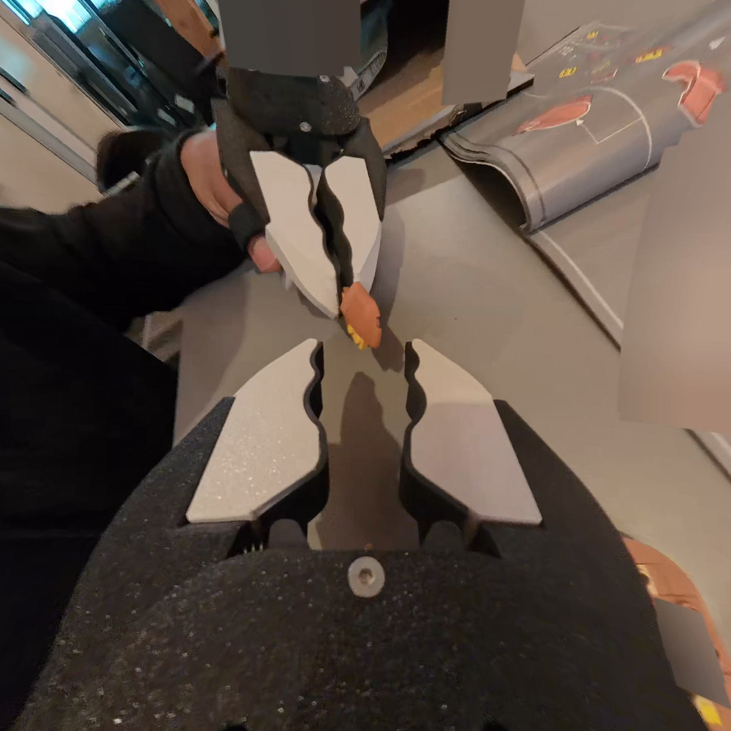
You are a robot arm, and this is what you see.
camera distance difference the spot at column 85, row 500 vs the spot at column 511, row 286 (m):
0.027
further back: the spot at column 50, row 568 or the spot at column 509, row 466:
spot at column 50, row 568
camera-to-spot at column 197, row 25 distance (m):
1.950
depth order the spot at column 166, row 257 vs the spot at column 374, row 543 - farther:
spot at column 166, row 257
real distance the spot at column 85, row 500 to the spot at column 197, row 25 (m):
2.983
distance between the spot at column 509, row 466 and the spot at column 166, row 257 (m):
0.361
